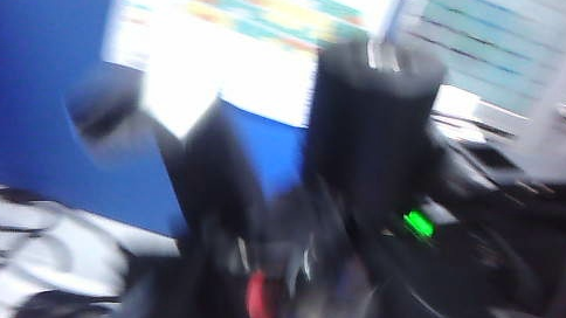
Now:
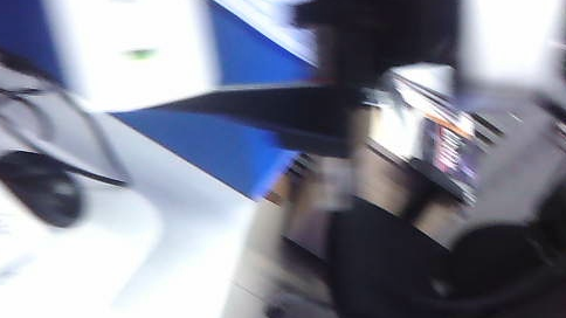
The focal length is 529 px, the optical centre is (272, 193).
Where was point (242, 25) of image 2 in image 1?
[235, 108]
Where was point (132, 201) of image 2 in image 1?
hidden
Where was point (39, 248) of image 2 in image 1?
out of view
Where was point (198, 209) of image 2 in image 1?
hidden
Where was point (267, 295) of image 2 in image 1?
out of view
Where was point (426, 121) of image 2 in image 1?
hidden
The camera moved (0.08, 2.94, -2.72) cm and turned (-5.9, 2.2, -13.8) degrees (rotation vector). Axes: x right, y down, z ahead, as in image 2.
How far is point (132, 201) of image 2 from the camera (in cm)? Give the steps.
Same point in image 1: hidden, so can't triangulate
Depth ≈ 63.1 cm
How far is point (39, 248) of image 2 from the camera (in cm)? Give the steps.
Same point in image 1: out of view, so can't triangulate
Depth ≈ 51.8 cm
